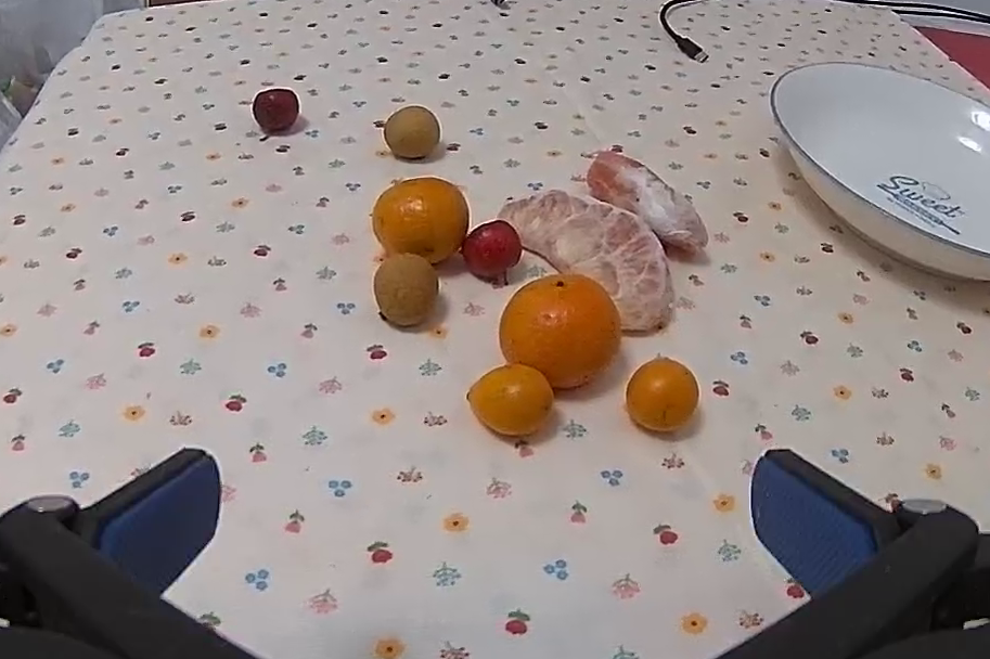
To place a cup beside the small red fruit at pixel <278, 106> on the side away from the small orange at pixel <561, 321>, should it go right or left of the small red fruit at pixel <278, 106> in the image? left
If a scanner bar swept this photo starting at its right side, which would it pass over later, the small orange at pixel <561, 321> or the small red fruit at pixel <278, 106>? the small red fruit
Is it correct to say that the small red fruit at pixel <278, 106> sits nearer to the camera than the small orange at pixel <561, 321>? no
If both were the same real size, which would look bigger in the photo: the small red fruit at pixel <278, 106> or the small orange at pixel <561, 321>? the small orange
